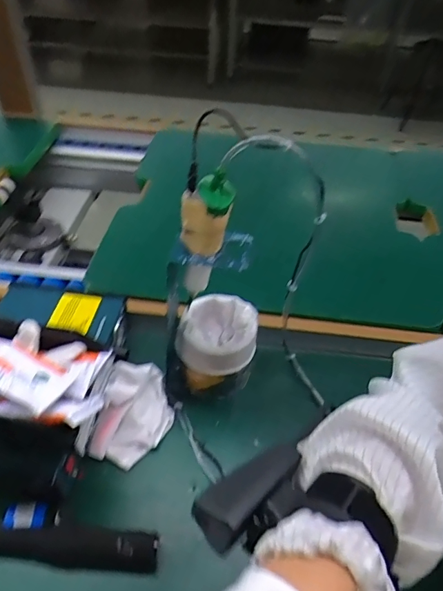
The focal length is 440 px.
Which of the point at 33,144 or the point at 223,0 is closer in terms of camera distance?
the point at 33,144

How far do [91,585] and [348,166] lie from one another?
0.773 meters

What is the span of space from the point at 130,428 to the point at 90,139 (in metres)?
0.669

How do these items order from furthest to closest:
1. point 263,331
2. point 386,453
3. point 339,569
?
point 263,331 > point 386,453 > point 339,569

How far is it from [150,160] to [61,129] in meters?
0.238

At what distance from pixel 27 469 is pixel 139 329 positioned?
22.5 cm

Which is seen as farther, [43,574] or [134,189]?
[134,189]

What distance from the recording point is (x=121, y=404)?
1.579 ft

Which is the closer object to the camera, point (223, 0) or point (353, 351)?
point (353, 351)

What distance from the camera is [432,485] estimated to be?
23.0 cm

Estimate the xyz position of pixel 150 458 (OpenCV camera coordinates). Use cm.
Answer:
(-7.8, 17.8, 48.1)

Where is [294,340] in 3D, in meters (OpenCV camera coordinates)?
(0.094, 0.058, 0.571)

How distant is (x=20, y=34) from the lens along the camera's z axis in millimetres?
862

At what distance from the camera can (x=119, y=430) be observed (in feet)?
1.569

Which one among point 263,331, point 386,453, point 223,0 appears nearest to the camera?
point 386,453

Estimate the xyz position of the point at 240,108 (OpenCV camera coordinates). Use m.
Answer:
(0.077, -0.761, 1.804)

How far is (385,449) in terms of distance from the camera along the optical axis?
0.839 feet

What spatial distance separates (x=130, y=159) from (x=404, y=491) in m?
0.803

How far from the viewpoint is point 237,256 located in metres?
0.405

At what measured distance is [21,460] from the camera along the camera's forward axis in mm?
424

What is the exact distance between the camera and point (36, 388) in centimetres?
38.0

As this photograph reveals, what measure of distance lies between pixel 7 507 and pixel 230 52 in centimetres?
218.6

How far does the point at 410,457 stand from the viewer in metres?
0.247
